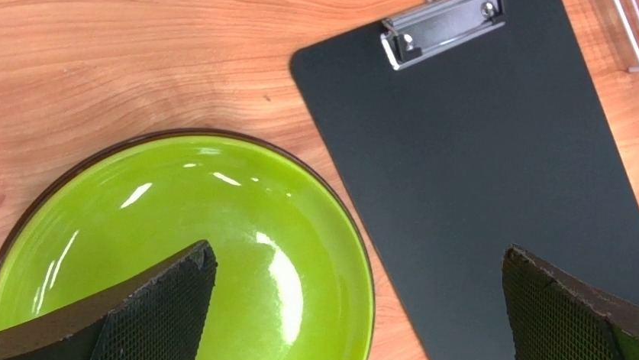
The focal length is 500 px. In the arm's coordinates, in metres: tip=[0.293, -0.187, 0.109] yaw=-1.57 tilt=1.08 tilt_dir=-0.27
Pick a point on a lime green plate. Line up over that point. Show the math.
Lime green plate: pixel (180, 186)
Spot straight below the gripper: (266, 258)
Error right in the image ~ -0.041 m
Error up in the image ~ 0.029 m
Image right, in the arm's axes = (cos(yaw), sin(yaw)) = (cos(-1.57), sin(-1.57)) = (0.001, -1.000)
Image up, in the arm's axes = (-sin(yaw), cos(yaw)) = (1.000, 0.001)
Move = error right * image right + error up * image up = -0.041 * (0.001, -1.000) + 0.029 * (1.000, 0.001) = (0.029, 0.041) m
Target = tip + move = (0.293, -0.187) + (0.029, 0.041) = (0.322, -0.146) m
Length of the move = sqrt(0.029**2 + 0.041**2) = 0.050 m
Lined up to begin with (within 0.02 m)? 0.050 >= 0.02, so no
